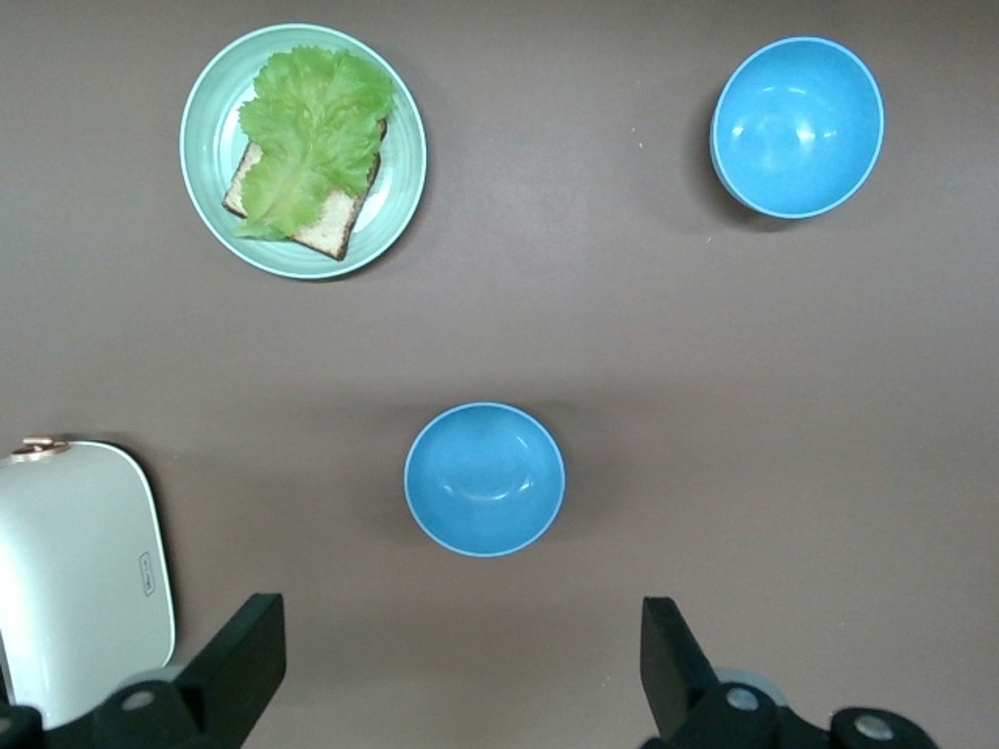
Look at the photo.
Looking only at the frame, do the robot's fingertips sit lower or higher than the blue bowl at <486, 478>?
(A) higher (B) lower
(B) lower
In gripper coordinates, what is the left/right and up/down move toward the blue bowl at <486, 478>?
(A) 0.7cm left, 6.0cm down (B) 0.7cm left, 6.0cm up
(A) 0.7cm left, 6.0cm down
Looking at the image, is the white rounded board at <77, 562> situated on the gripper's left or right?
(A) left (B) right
(A) left
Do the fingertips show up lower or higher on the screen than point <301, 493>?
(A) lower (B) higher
(A) lower
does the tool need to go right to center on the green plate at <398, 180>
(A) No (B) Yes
(A) No
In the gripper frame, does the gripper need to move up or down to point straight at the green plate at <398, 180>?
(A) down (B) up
(B) up
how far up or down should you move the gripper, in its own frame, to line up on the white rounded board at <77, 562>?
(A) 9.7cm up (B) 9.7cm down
(B) 9.7cm down
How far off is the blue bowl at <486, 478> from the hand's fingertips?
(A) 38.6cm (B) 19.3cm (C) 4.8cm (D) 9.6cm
(A) 38.6cm
